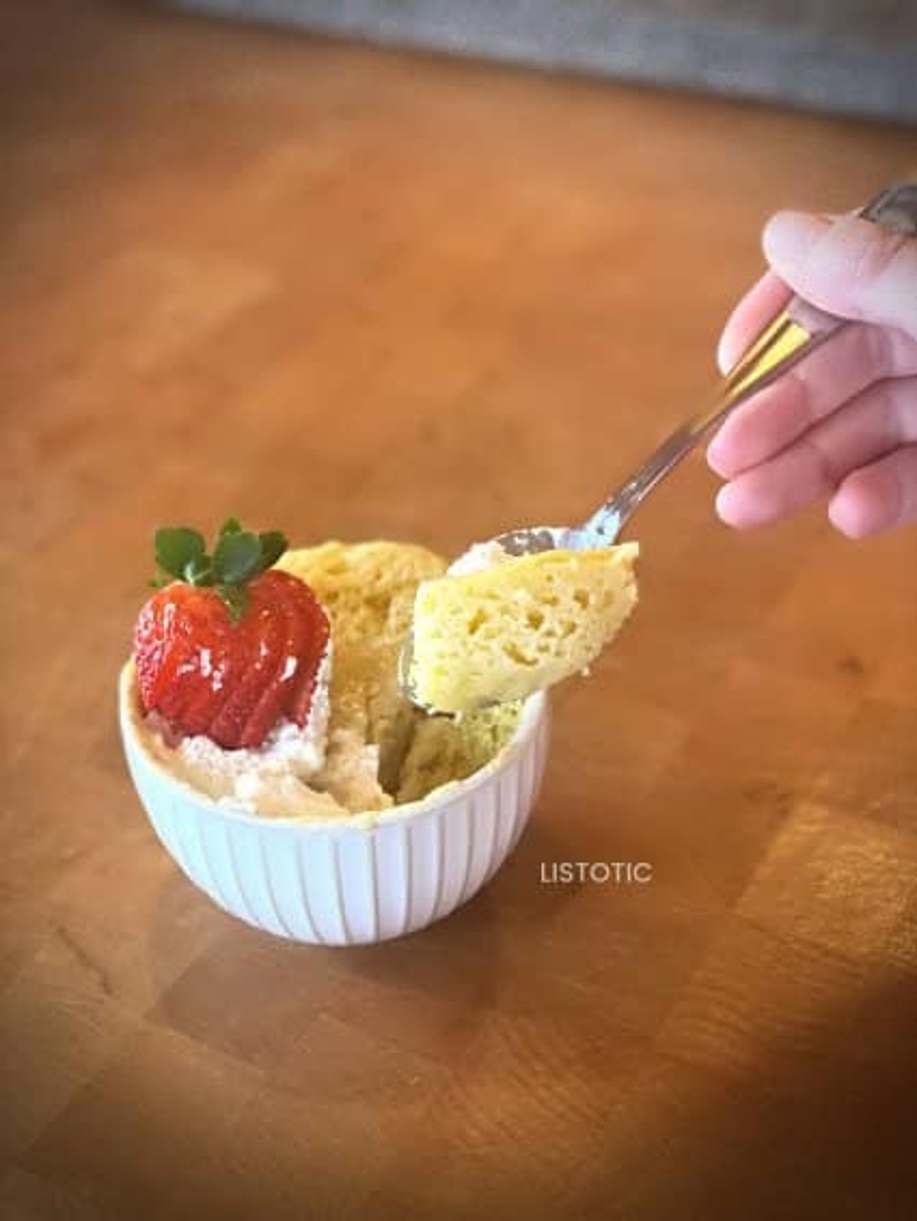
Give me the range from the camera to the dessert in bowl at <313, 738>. ~22.4 inches.
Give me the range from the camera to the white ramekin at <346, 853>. ~21.7 inches.
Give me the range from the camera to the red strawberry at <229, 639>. ~22.1 inches.
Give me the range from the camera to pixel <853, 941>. ~23.4 inches.
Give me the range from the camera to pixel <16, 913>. ~24.0 inches.
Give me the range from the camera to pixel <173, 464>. ~30.5 inches.
